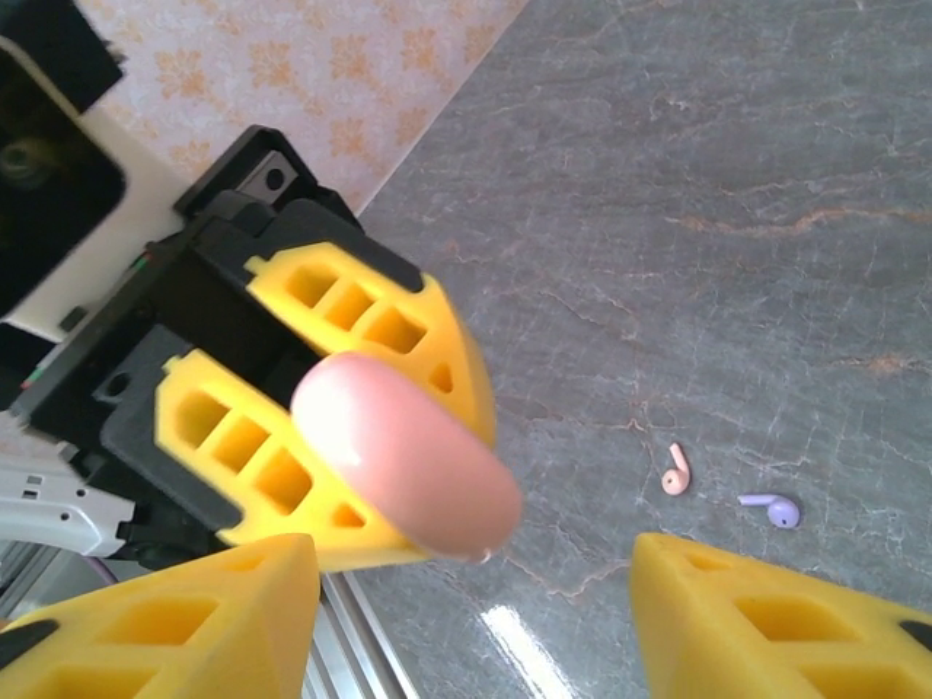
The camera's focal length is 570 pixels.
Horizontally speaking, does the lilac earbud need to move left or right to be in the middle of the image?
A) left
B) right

A)

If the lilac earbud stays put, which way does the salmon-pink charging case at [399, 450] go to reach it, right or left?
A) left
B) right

B)

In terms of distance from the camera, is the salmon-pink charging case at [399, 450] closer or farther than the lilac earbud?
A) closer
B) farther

A)

